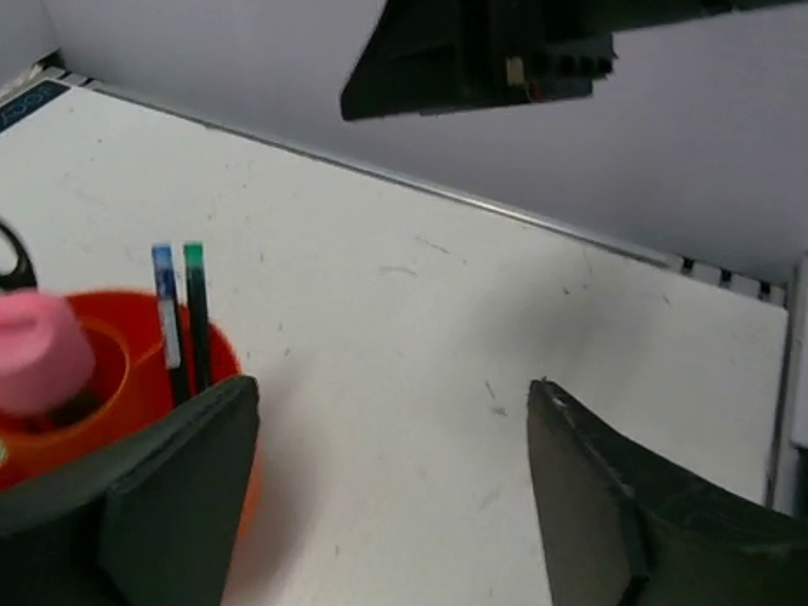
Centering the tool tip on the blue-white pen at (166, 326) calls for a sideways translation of 111mm to the left.
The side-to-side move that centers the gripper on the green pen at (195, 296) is 100mm to the left.
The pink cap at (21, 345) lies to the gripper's left.
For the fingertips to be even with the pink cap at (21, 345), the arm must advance 66mm.
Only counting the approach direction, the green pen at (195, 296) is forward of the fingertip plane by 133mm.
